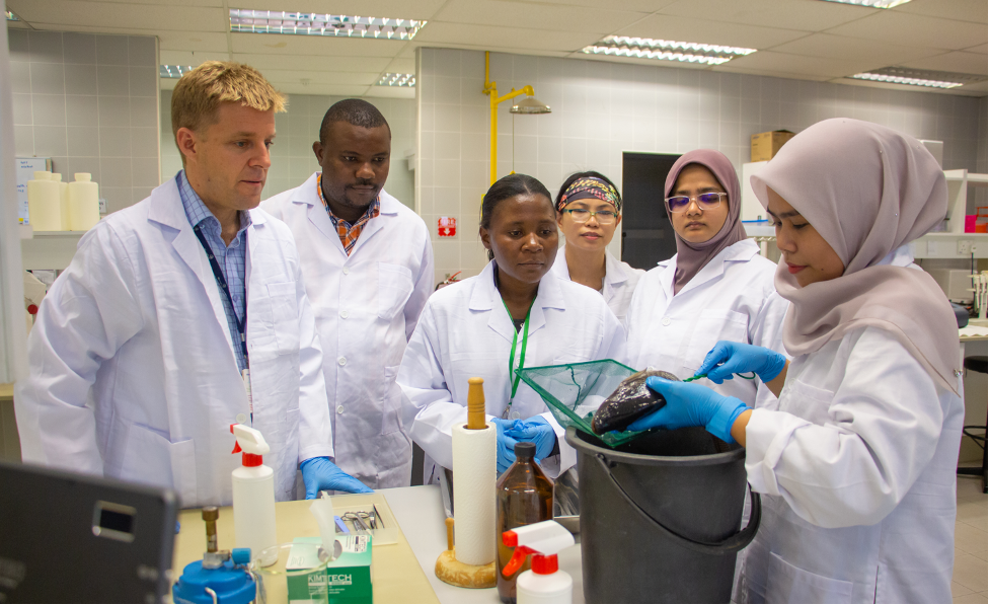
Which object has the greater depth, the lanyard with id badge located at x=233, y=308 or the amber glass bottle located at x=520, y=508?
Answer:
the lanyard with id badge
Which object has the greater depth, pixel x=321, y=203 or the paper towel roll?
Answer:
pixel x=321, y=203
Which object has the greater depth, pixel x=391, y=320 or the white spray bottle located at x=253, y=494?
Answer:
pixel x=391, y=320
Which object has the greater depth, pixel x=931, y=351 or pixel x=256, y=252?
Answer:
pixel x=256, y=252
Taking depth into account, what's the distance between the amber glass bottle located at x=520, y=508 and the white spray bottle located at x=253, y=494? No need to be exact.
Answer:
0.5 m
